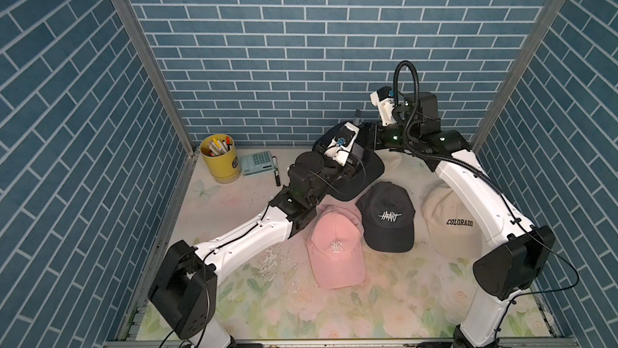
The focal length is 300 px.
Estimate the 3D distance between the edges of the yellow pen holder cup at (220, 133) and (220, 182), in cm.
18.0
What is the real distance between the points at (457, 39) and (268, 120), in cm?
70.3
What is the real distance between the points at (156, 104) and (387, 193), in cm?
84.4
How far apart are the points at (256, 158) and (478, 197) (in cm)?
85.1
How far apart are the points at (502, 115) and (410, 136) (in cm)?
71.1
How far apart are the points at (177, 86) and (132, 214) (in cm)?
46.3
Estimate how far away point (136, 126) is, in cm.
91.0
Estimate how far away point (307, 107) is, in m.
1.12
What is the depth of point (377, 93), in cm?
71.3
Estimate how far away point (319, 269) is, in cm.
89.0
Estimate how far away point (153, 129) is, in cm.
100.5
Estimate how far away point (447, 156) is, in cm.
55.8
